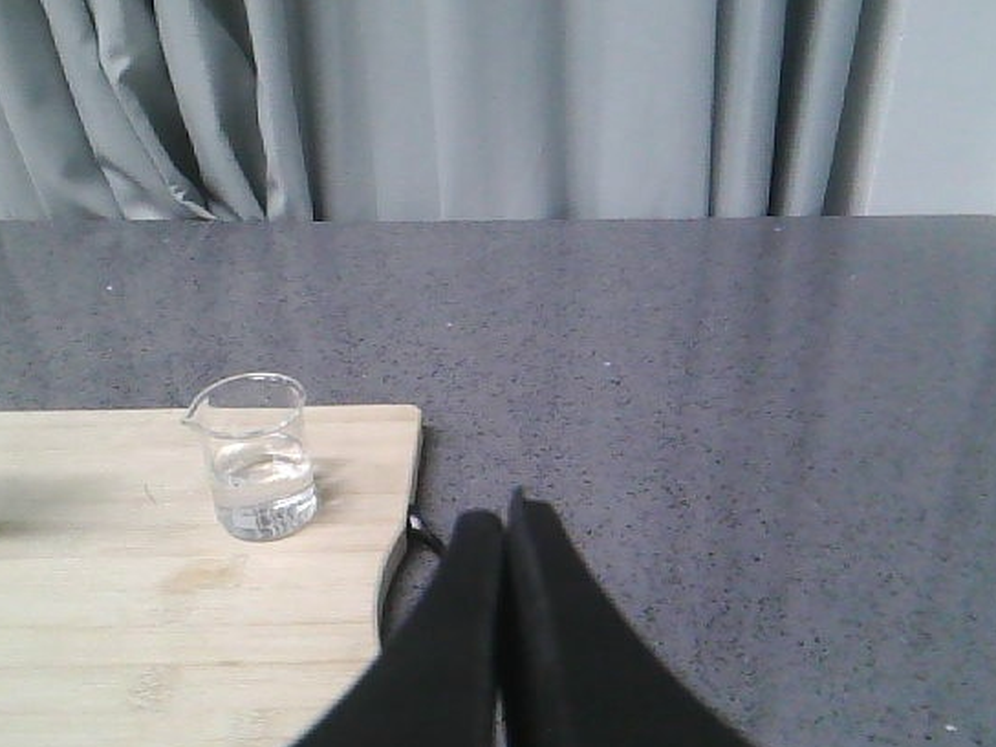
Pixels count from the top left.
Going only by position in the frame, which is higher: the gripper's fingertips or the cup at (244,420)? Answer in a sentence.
In the frame, the cup at (244,420) appears higher than the gripper's fingertips.
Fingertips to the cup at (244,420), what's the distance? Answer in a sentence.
I estimate 12.5 inches.
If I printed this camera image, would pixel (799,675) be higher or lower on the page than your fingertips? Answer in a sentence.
In the camera image, pixel (799,675) appears lower than the fingertips.
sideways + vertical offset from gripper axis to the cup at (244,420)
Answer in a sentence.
Go 4.7 inches left and 4.4 inches down.
